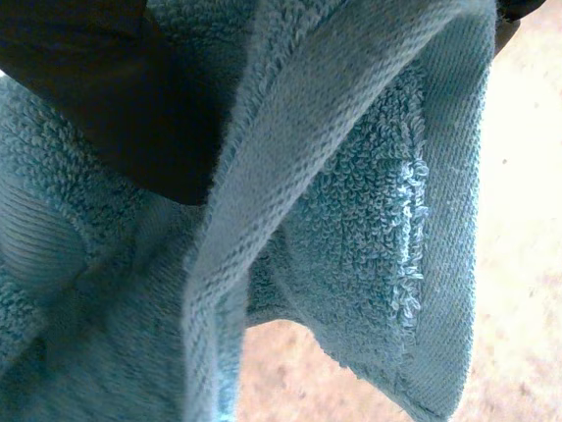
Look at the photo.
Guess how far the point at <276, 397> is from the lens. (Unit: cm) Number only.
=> 56.8
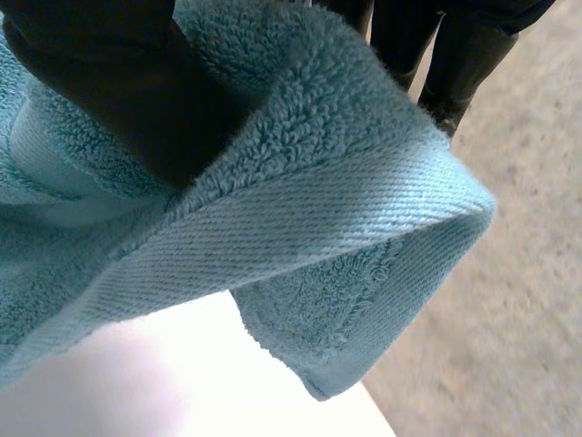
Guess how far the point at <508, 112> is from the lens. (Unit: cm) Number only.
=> 57.4
